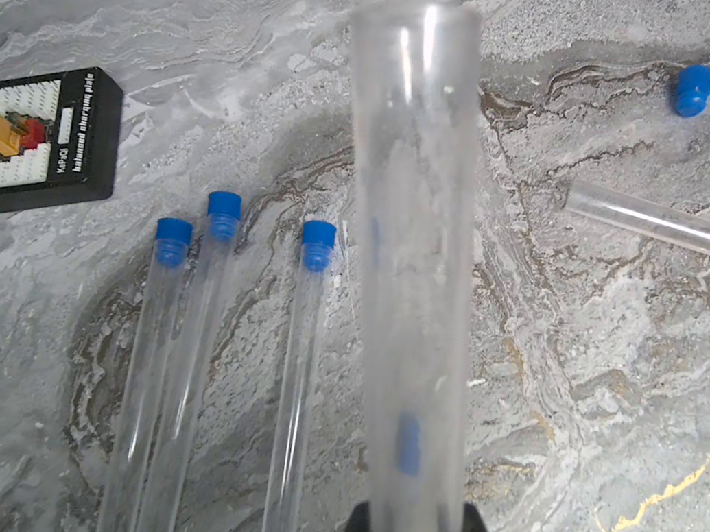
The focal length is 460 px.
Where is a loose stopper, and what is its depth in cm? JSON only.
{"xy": [693, 89], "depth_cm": 23.9}
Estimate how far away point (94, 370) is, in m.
0.220
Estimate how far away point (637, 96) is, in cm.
24.7
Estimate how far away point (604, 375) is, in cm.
20.5
